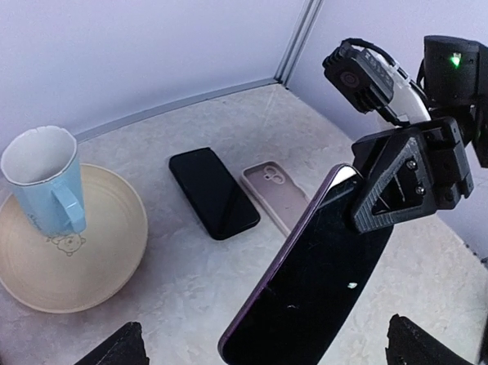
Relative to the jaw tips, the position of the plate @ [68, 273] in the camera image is higher.
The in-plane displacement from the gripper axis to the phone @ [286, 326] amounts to 1 cm to the right and 5 cm down.
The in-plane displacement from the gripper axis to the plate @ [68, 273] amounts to 22 cm to the left and 10 cm down.
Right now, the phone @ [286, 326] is 7 cm from the gripper tips.
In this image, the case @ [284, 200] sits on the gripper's right.
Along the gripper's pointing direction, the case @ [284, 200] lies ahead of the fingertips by 33 cm.
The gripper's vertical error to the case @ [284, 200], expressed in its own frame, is 11 cm down.
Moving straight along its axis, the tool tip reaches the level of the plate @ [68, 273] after 14 cm.
